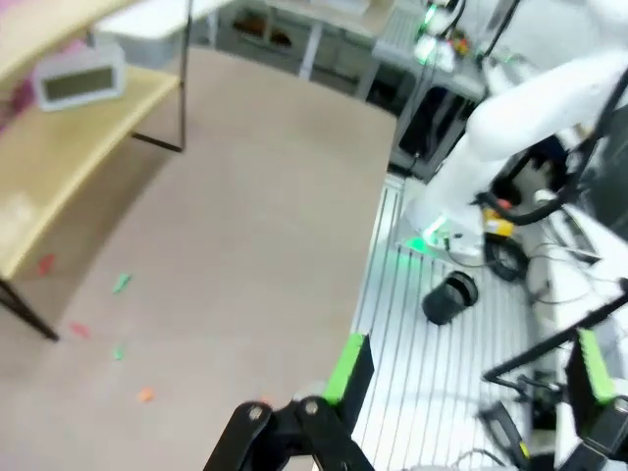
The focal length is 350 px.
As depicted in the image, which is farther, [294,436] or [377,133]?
[377,133]

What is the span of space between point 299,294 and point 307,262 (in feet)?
0.240

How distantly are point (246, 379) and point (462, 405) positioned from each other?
0.444 m

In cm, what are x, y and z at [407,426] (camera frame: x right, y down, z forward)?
(15.7, 31.3, 57.9)

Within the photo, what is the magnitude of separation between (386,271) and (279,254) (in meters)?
0.250

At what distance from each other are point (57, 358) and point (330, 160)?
639 millimetres

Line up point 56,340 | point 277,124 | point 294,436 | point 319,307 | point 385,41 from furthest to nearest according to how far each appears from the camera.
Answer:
point 385,41
point 277,124
point 319,307
point 56,340
point 294,436

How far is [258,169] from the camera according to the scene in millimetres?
687

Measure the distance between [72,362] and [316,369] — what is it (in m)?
0.344

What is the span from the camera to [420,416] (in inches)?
23.47

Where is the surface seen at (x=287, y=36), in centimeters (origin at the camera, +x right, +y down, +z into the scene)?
(-24.2, -158.5, 225.2)

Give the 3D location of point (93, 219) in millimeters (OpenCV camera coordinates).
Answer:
(-378, -57, 504)

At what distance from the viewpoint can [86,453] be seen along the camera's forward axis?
0.308 m

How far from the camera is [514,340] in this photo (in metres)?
0.756

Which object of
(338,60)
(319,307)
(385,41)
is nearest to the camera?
(319,307)

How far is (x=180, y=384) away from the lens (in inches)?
16.36

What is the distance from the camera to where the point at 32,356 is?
1.124 ft

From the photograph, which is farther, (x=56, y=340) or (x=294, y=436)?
(x=56, y=340)

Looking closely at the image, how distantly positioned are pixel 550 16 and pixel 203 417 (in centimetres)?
244.6

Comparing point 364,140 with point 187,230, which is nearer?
point 187,230

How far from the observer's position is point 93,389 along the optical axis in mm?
361

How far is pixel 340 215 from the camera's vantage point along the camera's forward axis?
69.7 cm

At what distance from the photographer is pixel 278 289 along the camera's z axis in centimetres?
56.5
